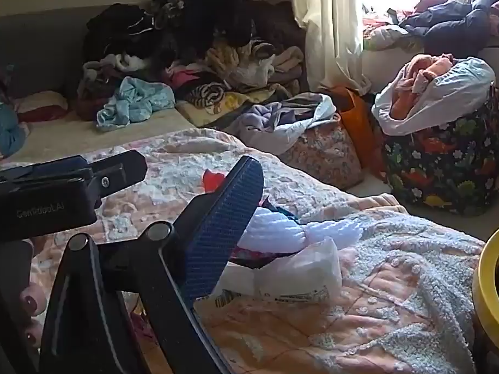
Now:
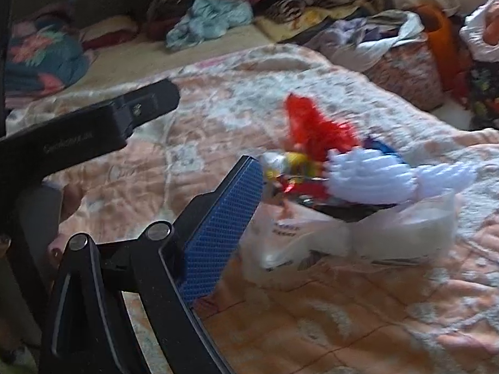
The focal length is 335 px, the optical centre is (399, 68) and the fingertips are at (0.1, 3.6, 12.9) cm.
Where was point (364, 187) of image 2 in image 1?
[258, 236]
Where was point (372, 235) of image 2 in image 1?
[271, 277]
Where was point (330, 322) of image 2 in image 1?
[246, 348]
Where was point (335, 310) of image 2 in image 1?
[249, 339]
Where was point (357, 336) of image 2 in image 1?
[267, 358]
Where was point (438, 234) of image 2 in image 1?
[322, 273]
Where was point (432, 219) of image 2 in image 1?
[316, 261]
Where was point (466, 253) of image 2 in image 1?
[358, 293]
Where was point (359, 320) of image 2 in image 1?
[269, 346]
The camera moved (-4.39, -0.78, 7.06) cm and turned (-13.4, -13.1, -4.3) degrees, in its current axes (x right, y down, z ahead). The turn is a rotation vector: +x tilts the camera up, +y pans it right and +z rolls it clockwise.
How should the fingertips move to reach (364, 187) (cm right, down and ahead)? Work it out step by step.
In image 1: (258, 236)
Lens distortion: too large to triangulate
Depth by eye ≈ 22.3 cm
Right of the camera ≈ -2.5 cm
Down from the camera ≈ 8.3 cm
From the fingertips = (right, down, depth) − fingertips = (-2.5, 8.3, 22.3) − (0.1, 3.6, 12.9) = (-2.6, 4.7, 9.4) cm
Between the fingers? no
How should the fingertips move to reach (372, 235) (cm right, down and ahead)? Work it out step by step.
In image 1: (271, 277)
Lens distortion: too large to triangulate
Depth by eye ≈ 22.5 cm
Right of the camera ≈ -2.0 cm
Down from the camera ≈ 12.3 cm
From the fingertips = (right, down, depth) − fingertips = (-2.0, 12.3, 22.5) − (0.1, 3.6, 12.9) = (-2.1, 8.7, 9.6) cm
Between the fingers? no
